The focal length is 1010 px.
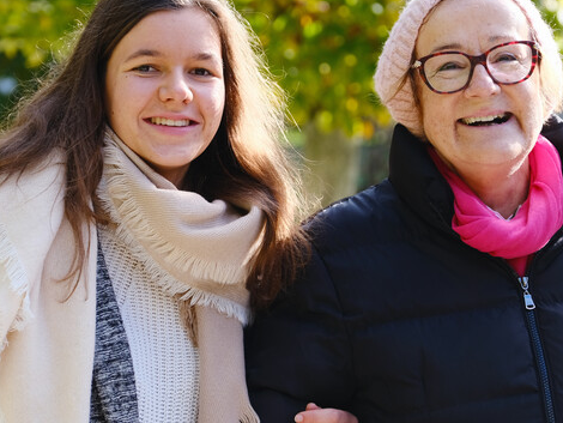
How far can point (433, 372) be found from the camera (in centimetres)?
226

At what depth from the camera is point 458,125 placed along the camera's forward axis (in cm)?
238

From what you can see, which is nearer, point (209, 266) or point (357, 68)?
point (209, 266)

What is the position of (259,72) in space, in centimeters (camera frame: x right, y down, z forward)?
(-6, -38, 277)

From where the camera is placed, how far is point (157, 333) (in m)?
2.33

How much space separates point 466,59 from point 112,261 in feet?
3.11

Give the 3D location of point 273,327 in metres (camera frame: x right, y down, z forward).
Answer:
(-0.02, 0.28, 2.40)

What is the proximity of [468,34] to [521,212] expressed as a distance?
437mm

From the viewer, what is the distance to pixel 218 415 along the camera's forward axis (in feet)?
7.41

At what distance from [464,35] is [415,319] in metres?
0.67

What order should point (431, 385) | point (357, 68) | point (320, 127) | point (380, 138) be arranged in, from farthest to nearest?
point (380, 138)
point (320, 127)
point (357, 68)
point (431, 385)

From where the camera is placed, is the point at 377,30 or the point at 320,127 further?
the point at 320,127

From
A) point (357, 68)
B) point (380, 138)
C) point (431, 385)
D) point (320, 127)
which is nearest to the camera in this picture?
point (431, 385)

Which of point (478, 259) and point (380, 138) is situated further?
point (380, 138)

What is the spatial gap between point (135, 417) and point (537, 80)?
3.96ft

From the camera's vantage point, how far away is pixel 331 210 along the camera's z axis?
2510mm

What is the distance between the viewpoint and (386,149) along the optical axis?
11651mm

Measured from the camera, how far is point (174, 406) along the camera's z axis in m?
2.30

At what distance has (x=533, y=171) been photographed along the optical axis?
8.20ft

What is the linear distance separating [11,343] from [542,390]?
3.80 feet

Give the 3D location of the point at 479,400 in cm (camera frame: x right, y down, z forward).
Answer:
(44, 42, 224)

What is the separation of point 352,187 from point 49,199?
4599 mm

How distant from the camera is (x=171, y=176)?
8.16ft
